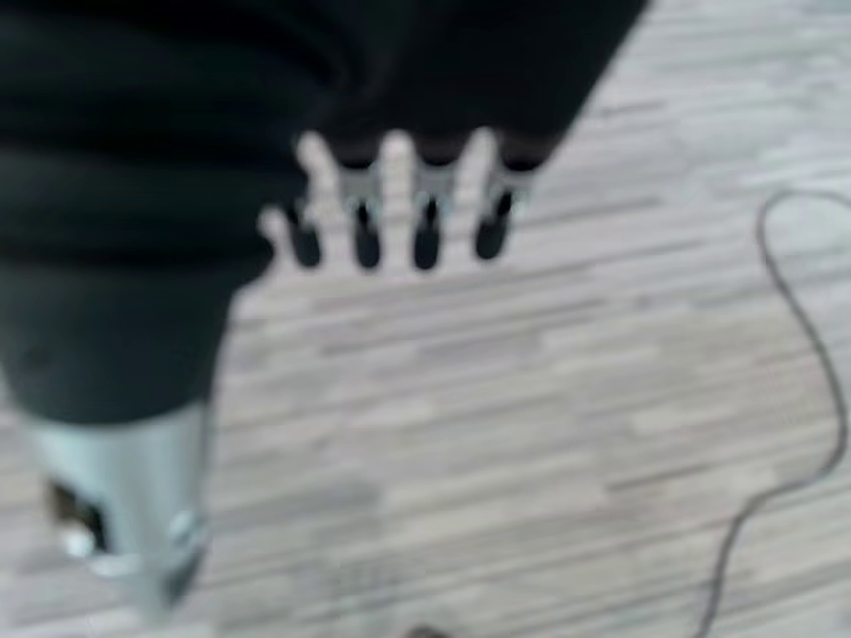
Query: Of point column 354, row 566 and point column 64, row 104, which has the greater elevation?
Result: point column 64, row 104
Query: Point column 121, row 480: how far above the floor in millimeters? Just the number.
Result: 480
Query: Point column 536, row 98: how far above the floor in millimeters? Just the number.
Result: 585
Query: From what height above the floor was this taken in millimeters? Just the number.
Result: 644
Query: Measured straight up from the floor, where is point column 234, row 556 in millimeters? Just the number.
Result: 0
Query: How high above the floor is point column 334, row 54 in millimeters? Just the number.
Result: 597
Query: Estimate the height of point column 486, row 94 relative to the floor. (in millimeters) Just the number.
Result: 586
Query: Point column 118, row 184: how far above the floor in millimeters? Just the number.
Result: 567
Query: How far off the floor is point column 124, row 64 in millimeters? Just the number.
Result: 589
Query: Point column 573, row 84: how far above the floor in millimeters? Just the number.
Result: 587
